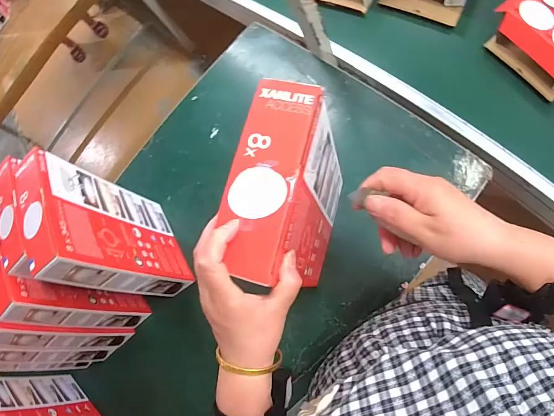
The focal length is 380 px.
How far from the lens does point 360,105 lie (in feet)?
2.177

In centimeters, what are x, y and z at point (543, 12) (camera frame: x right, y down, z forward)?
(49.4, -34.5, 50.7)

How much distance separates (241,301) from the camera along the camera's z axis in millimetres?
315

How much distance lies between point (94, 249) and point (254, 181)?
279 millimetres

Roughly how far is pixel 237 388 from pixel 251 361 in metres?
0.034

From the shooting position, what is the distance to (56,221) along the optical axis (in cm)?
42.4

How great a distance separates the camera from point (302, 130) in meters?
0.327

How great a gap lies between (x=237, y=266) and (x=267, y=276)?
0.083 feet

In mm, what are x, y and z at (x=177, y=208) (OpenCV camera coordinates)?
(-192, 4, 721)

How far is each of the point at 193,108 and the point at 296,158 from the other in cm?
50.9

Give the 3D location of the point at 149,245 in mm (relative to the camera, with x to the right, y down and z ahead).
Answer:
(-211, 66, 608)

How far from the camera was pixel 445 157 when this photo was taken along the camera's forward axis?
22.90 inches

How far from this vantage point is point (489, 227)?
0.269 metres

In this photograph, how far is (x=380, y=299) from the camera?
0.570 metres

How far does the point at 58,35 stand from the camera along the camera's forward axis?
1.119 metres

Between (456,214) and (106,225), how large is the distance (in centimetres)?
46.7

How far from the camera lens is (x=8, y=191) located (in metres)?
0.460
